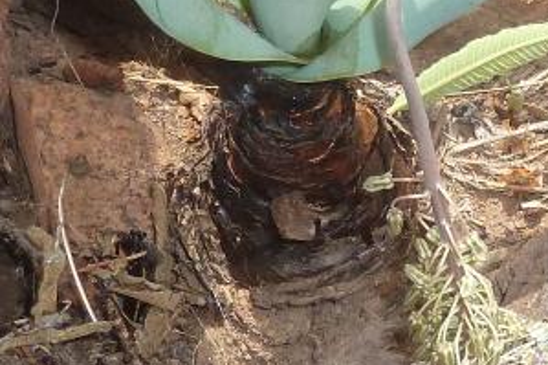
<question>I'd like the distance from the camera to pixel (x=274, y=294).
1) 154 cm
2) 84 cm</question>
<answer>2)</answer>
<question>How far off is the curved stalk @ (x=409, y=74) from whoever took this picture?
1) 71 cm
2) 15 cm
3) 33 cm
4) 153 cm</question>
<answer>1)</answer>
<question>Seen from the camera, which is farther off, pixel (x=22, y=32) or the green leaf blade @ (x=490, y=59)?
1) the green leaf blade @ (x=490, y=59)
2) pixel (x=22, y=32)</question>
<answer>2)</answer>
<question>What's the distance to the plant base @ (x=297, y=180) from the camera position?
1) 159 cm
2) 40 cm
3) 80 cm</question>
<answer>3)</answer>
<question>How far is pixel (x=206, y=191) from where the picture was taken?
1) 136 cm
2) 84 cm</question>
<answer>2)</answer>
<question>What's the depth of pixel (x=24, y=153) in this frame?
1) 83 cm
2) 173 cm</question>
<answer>1)</answer>
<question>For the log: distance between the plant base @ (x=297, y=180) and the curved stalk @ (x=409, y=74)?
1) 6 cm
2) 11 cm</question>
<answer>2)</answer>
